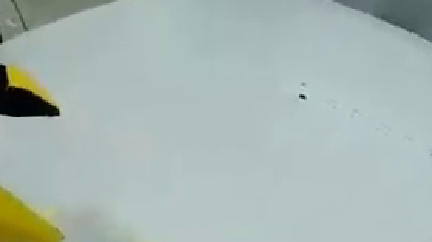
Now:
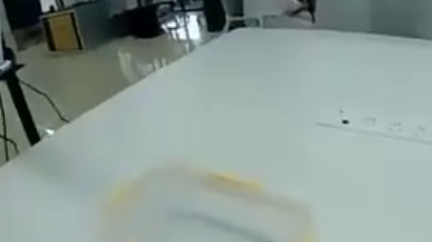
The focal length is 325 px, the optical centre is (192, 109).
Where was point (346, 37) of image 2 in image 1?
[344, 12]
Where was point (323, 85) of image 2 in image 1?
[301, 53]
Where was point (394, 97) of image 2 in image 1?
[373, 89]
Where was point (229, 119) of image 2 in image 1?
[185, 63]
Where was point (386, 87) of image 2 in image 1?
[369, 75]
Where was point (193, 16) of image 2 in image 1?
out of view
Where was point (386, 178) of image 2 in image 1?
[333, 178]
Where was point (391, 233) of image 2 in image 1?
out of view
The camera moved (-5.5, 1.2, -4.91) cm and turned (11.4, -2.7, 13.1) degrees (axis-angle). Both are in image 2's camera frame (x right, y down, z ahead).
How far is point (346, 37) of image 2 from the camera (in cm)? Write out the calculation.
Same point in image 1: (344, 12)
Lens distortion: too large to triangulate
Depth ≈ 92.3 cm
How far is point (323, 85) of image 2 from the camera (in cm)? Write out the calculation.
Same point in image 1: (301, 53)
Lens distortion: too large to triangulate
Depth ≈ 62.4 cm
